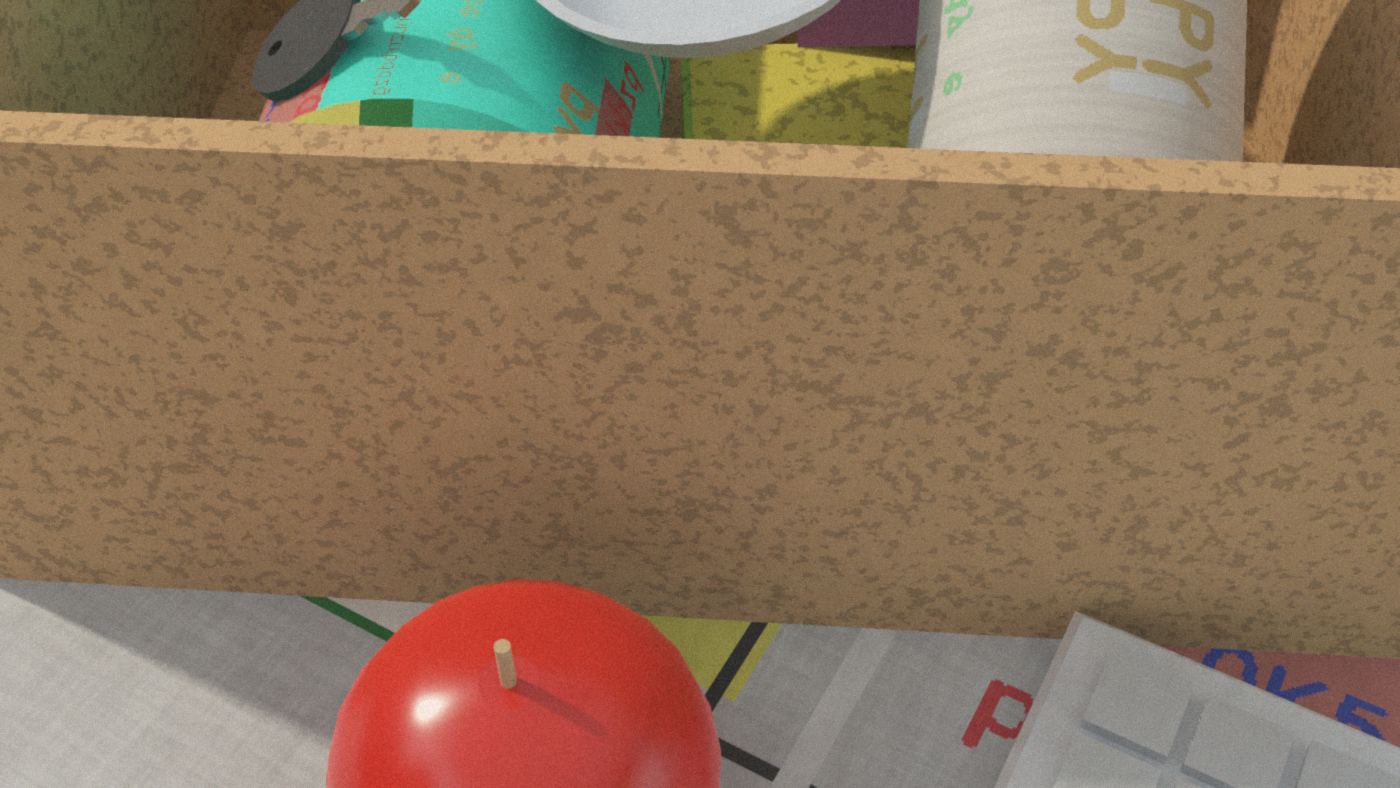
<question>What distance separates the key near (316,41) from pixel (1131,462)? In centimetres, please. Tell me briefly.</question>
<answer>The distance of the key near (316,41) from pixel (1131,462) is about 17.5 centimeters.</answer>
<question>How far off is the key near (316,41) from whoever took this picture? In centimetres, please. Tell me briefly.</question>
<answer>Along the camera's viewing axis, the key near (316,41) is 30.0 centimeters out.</answer>
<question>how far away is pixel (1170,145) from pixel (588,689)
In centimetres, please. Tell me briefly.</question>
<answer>The straight-line distance between pixel (588,689) and pixel (1170,145) is 14.4 centimeters.</answer>
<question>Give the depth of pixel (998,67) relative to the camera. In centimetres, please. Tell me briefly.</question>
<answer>The distance between the lens and pixel (998,67) is 28.7 centimeters.</answer>
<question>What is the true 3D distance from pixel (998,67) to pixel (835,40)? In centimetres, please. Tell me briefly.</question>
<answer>Pixel (835,40) lies at a distance from pixel (998,67) of about 8.9 centimeters.</answer>
